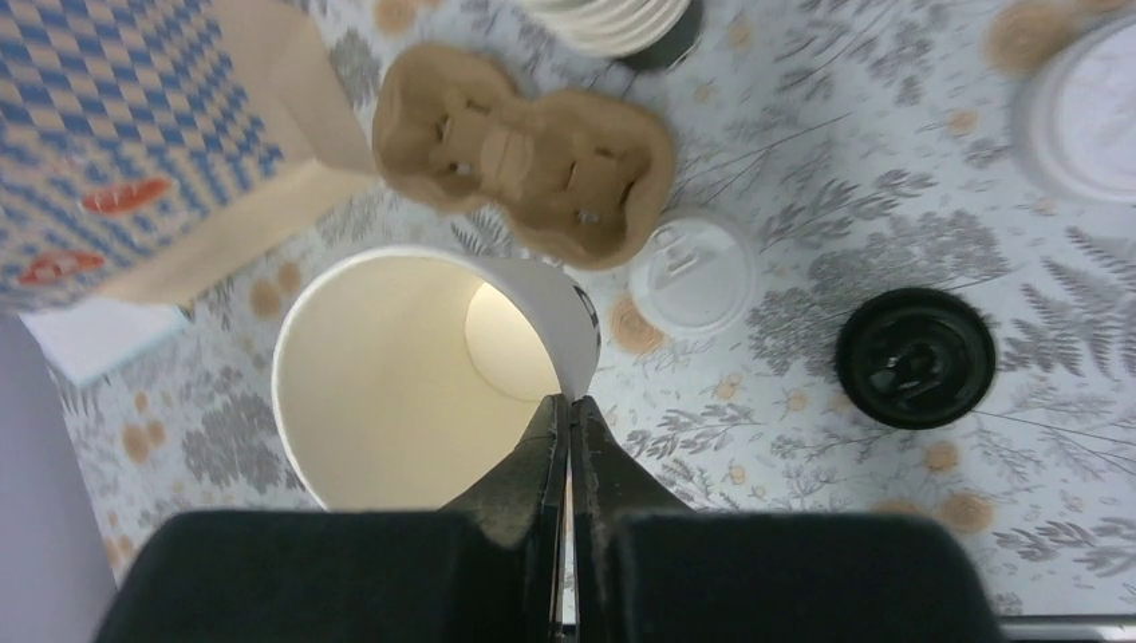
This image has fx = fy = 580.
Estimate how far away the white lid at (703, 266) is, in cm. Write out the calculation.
True size ≈ 8.4 cm
Edges: (657, 326), (733, 228)
Apparent size = √((733 - 657)² + (326 - 228)²) = 124 px
Depth = focal length × true size / apparent size = 580 × 8.4 / 124 = 39.3 cm
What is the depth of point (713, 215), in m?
0.39
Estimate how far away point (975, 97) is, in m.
0.33
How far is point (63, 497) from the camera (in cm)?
71.5
